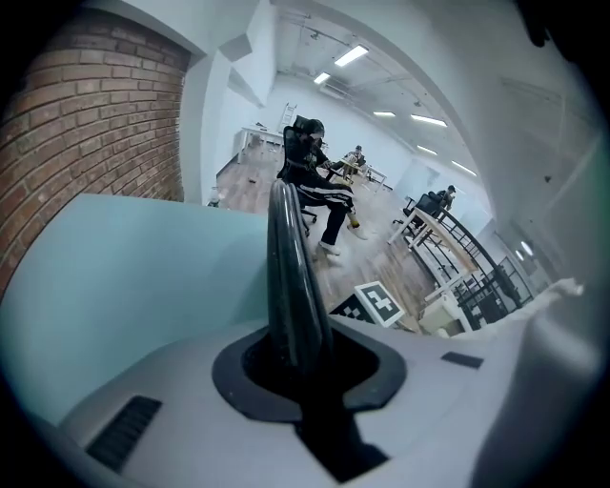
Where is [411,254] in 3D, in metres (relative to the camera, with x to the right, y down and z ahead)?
(2.047, 0.186, 2.361)

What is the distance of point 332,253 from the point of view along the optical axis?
1601 mm

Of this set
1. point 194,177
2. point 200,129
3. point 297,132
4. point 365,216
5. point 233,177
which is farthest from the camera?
point 365,216

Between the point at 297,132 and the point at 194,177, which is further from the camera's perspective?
the point at 297,132

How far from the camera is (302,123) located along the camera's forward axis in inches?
47.59

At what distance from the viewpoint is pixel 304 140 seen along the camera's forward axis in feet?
3.79

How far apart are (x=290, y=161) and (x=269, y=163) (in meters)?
2.49

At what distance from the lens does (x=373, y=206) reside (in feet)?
11.35

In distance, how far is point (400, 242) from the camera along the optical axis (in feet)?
8.33

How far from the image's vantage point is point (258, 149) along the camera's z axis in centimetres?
404.0

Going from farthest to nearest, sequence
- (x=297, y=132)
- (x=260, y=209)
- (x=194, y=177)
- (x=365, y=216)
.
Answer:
(x=365, y=216), (x=260, y=209), (x=297, y=132), (x=194, y=177)

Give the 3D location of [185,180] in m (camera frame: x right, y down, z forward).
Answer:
(-1.059, -0.573, 1.019)

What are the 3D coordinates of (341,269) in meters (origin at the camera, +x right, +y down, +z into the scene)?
(0.404, 0.265, 1.480)

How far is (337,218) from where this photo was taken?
1394mm

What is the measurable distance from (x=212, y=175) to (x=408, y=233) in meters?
3.92

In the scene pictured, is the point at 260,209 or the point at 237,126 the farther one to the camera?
the point at 237,126

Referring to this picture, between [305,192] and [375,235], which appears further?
[375,235]

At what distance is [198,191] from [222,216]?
117.5 cm

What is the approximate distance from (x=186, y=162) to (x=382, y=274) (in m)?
2.36

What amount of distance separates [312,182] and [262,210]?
751 millimetres

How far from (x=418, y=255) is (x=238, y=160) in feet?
13.73

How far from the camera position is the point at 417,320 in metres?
1.29

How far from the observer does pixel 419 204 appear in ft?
9.30
